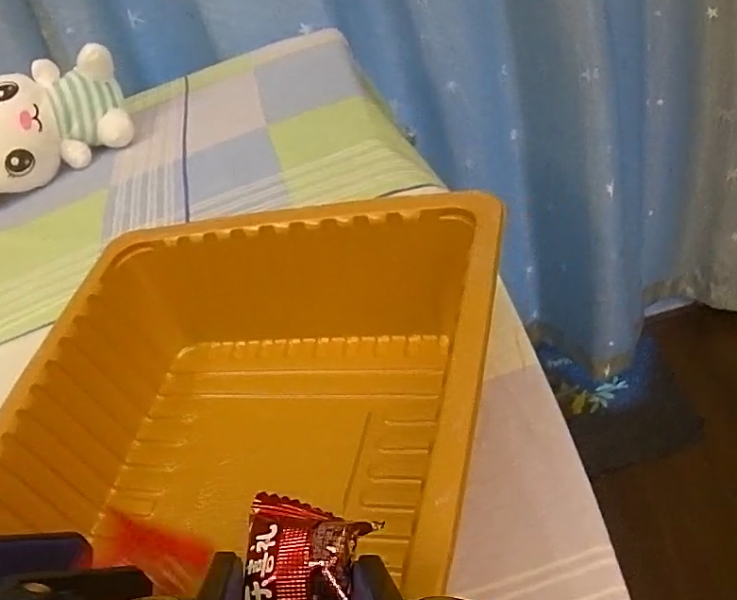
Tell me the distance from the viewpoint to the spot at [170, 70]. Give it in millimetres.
Seen from the camera, the spot at [170, 70] lies at a depth of 860 mm.

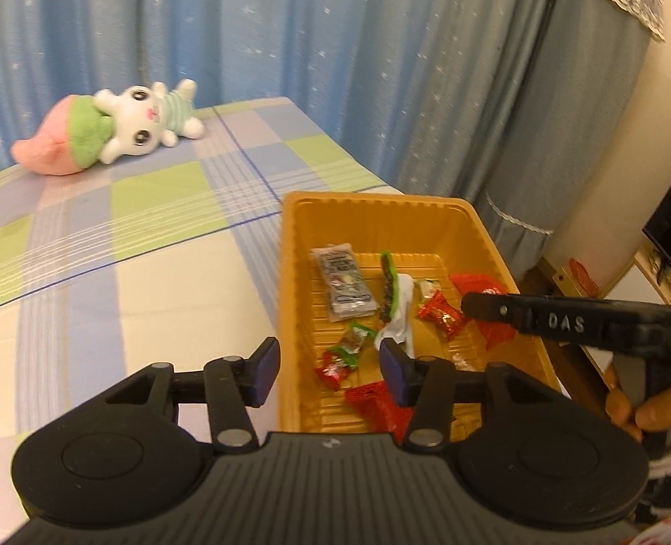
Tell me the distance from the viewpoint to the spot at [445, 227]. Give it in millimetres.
Seen from the camera, the spot at [445, 227] lies at a depth of 362 mm.

